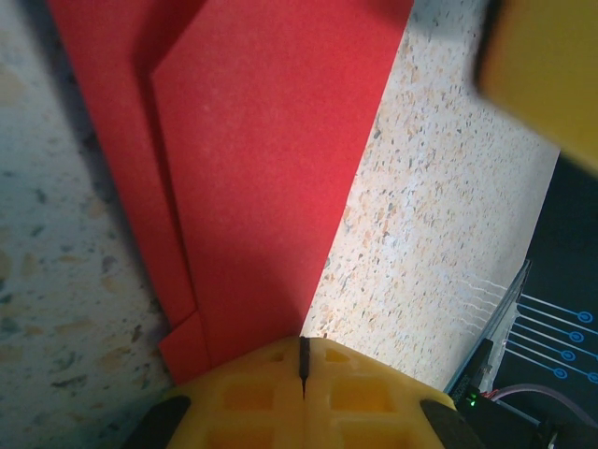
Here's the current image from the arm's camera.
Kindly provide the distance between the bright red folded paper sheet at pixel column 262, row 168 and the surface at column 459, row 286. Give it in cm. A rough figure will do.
roughly 20 cm
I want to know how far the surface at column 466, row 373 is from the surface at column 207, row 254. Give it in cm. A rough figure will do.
roughly 37 cm
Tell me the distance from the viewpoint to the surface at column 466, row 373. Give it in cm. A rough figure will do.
roughly 36 cm
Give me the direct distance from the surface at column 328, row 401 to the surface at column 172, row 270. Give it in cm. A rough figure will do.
roughly 3 cm
